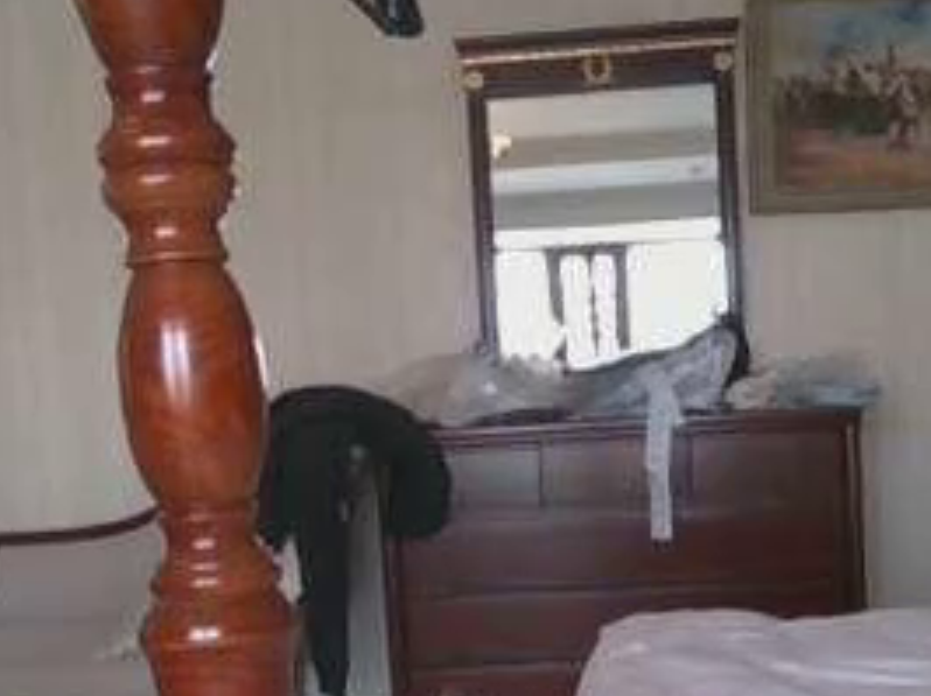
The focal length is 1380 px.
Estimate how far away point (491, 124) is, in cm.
367.4
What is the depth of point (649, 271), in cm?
368.9
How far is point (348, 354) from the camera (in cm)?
381.8
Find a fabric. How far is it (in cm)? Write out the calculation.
Pixel: (323, 431)
Opposite edges: (329, 693), (369, 391)
Size in pixels = sqrt((369 - 329)^2 + (693 - 391)^2) = 305 px
Actual size ≈ 70.6 cm
Distance = focal length * actual size / size in pixels = 1380 * 70.6 / 305 = 319.4 cm
